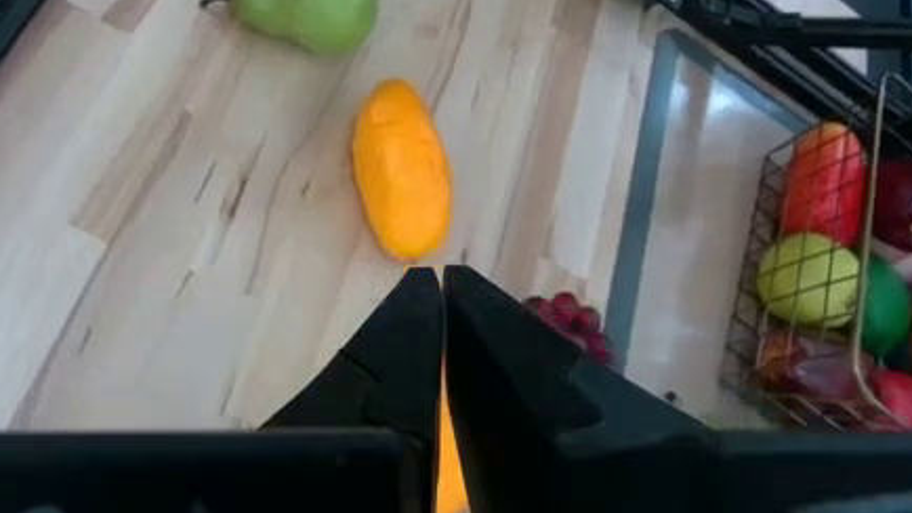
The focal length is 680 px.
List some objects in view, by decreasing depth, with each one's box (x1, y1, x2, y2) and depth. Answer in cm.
- red apple: [780, 122, 866, 246]; 55.0 cm
- green lime: [862, 254, 912, 357]; 52.9 cm
- orange fruit: [351, 80, 452, 261]; 40.8 cm

